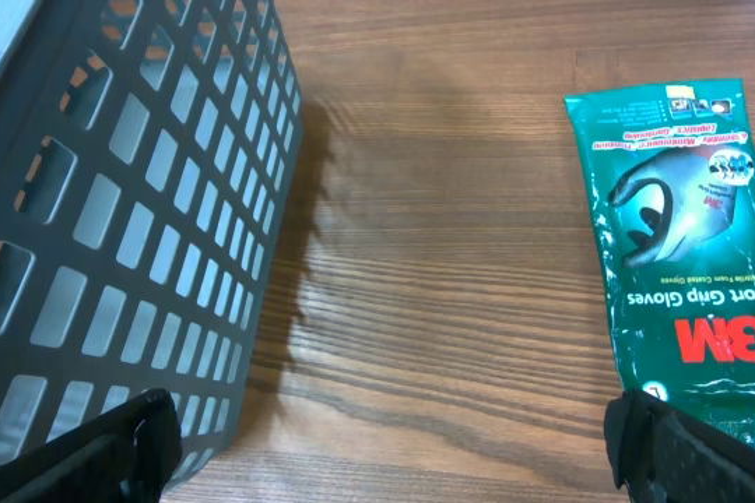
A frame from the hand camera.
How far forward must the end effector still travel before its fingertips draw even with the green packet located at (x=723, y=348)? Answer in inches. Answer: About 6.8 in, forward only.
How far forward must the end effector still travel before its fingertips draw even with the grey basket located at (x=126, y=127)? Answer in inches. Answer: About 4.3 in, forward only.
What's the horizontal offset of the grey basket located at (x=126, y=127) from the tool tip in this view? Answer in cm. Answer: Roughly 10.8 cm to the left.
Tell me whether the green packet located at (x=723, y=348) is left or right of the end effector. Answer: For the green packet located at (x=723, y=348), it's right.
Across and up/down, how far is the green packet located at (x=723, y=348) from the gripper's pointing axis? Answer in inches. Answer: Go 8.5 in to the right and 4.6 in down.
